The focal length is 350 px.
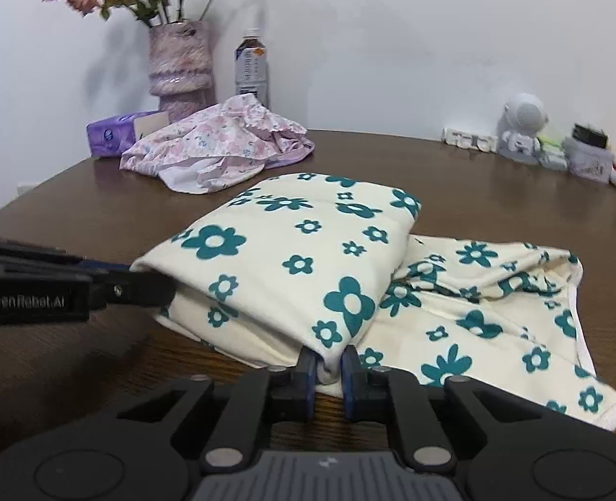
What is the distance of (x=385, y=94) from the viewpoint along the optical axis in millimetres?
644

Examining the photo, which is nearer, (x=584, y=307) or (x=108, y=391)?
(x=108, y=391)

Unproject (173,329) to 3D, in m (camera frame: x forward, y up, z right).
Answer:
(0.203, -0.047, -0.082)

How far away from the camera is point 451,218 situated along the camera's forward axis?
1.106 ft

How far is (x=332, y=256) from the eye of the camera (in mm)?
165

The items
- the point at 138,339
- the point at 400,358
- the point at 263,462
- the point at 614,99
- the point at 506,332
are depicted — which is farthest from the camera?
the point at 614,99

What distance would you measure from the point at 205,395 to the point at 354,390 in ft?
0.137

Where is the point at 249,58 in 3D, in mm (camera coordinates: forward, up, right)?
(601, 362, -114)

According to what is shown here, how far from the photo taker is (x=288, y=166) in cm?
47.6

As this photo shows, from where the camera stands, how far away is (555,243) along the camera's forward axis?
0.297 m

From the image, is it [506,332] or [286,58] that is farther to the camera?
[286,58]

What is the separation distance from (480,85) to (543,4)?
9.39 inches

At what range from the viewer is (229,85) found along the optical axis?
70.5 centimetres

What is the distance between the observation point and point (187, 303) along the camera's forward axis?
191mm

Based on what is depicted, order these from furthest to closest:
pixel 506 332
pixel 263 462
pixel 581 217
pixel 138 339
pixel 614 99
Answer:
pixel 614 99, pixel 581 217, pixel 138 339, pixel 506 332, pixel 263 462

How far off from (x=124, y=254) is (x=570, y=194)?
1.909 feet

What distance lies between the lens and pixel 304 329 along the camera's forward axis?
0.136 meters

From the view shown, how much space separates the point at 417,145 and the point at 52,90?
3.418 feet

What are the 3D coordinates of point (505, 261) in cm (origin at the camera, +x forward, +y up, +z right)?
(21.8, -0.6, 13.4)

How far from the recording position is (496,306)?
0.653 ft

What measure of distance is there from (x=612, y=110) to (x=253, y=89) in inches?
29.52

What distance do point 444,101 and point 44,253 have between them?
0.682m

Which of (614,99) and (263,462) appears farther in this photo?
(614,99)
